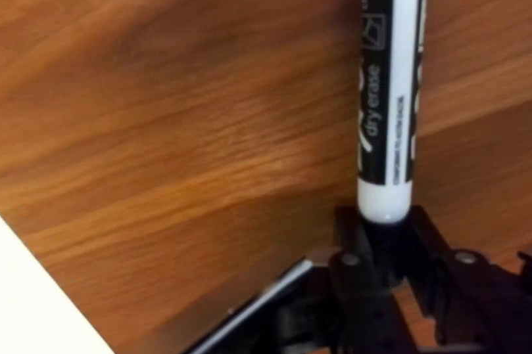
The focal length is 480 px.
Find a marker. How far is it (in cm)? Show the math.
Location: (382, 122)
Endpoints: (360, 84), (419, 85)
Size in the image = √((419 - 360)² + (85 - 84)²) = 59 px
Physical size ≈ 1.6 cm
Depth = focal length · physical size / size in the image = 480 · 1.6 / 59 = 13.0 cm
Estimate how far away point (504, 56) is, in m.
0.152
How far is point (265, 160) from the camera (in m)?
0.170
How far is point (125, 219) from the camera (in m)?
0.183
